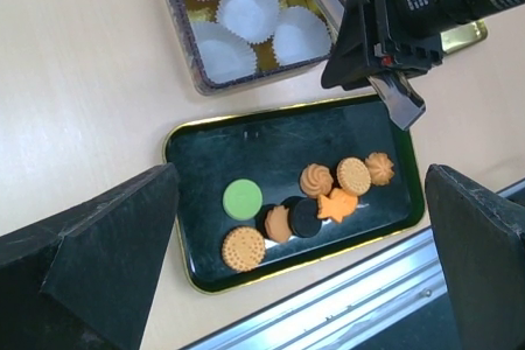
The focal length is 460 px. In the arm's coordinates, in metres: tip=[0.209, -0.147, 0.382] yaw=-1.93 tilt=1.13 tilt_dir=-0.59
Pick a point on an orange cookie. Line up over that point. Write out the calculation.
Orange cookie: at (244, 242)
Going straight down, the gripper lands at: (162, 200)
Offset right in the image ≈ 0.086 m
Offset up in the image ≈ -0.044 m
Image right, in the arm's axes = (cos(yaw), sin(yaw)) = (cos(-1.93), sin(-1.93)) = (-0.352, -0.936)
Image up, in the arm's axes = (-sin(yaw), cos(yaw)) = (0.936, -0.352)
Move = offset right · image right + offset up · image up = 0.086 · (-0.352, -0.936) + (-0.044) · (0.936, -0.352) = (-0.071, -0.065) m
Target = tip + move = (0.209, -0.147) + (-0.071, -0.065) = (0.138, -0.212) m
Distance to move = √((-0.071)² + (-0.065)²) = 0.096 m
Lined up before the move (within 0.02 m)? 0.096 ≥ 0.02, so no
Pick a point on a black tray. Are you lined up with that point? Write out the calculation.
Black tray: at (265, 148)
Going straight down, the gripper lands at: (162, 200)
Offset right in the image ≈ 0.112 m
Offset up in the image ≈ 0.061 m
Image right, in the arm's axes = (cos(yaw), sin(yaw)) = (cos(-1.93), sin(-1.93)) = (-0.352, -0.936)
Image up, in the arm's axes = (-sin(yaw), cos(yaw)) = (0.936, -0.352)
Move = offset right · image right + offset up · image up = 0.112 · (-0.352, -0.936) + 0.061 · (0.936, -0.352) = (0.018, -0.126) m
Target = tip + move = (0.209, -0.147) + (0.018, -0.126) = (0.227, -0.273) m
Distance to move = √(0.018² + (-0.126)²) = 0.127 m
Lined up (within 0.02 m)? 0.127 ≥ 0.02, so no
